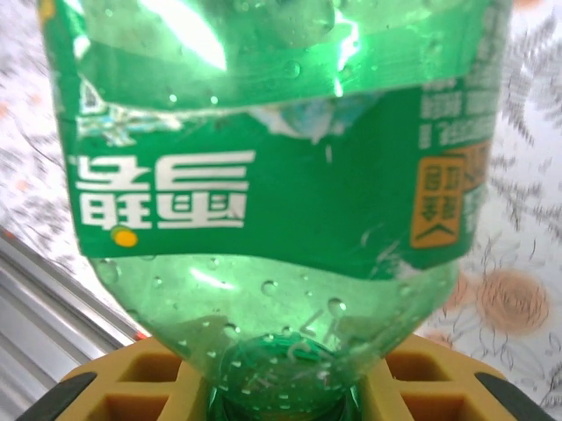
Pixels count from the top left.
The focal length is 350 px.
the spot at pixel x=25, y=366/the spot at pixel x=411, y=350 closer to camera: The spot at pixel x=411, y=350
camera depth of the spot at pixel x=71, y=378: 6.3 cm
3D distance between the spot at pixel x=52, y=121 and the spot at pixel x=483, y=286: 38.8 cm
depth to the spot at pixel x=521, y=338: 20.9 cm
distance camera to the spot at pixel x=52, y=121: 32.7 cm
the spot at pixel x=483, y=286 depth value: 22.0 cm
distance camera to the spot at pixel x=497, y=259: 22.2 cm
Euclidean the spot at pixel x=497, y=259–the spot at pixel x=71, y=378: 23.9 cm
